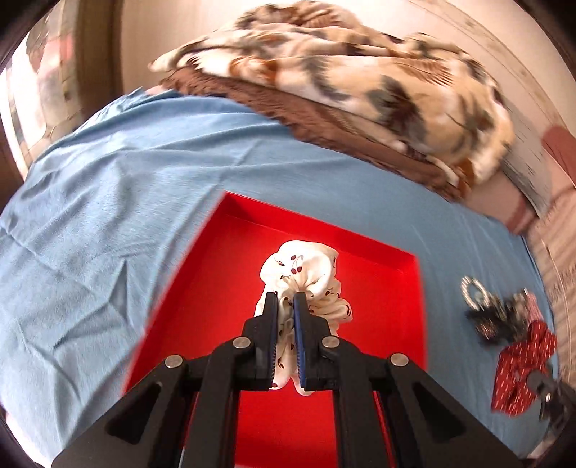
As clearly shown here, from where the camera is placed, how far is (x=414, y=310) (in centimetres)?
19.9

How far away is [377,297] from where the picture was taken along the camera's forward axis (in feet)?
0.737

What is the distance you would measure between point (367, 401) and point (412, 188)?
459mm

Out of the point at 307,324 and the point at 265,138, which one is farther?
the point at 265,138

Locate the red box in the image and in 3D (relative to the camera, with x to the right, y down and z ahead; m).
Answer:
[230, 288], at (-0.052, 0.044, 0.198)

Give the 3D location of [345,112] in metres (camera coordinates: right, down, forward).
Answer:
(0.113, -0.249, 0.366)

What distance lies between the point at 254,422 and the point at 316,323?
12.0 cm

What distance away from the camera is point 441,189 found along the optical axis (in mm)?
424

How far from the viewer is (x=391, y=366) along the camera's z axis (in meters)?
0.062

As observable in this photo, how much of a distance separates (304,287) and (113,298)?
182mm

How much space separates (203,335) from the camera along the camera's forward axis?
166mm

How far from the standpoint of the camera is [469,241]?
0.344m

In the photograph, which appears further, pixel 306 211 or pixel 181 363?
pixel 306 211

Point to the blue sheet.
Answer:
(108,216)

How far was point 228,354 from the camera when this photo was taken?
0.227ft

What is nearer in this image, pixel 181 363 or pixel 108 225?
pixel 181 363

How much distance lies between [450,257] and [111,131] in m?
0.705

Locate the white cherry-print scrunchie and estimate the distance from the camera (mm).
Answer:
(306, 277), 130 mm

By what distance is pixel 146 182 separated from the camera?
256 mm

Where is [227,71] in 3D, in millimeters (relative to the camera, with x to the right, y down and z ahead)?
(-122, -352, 348)
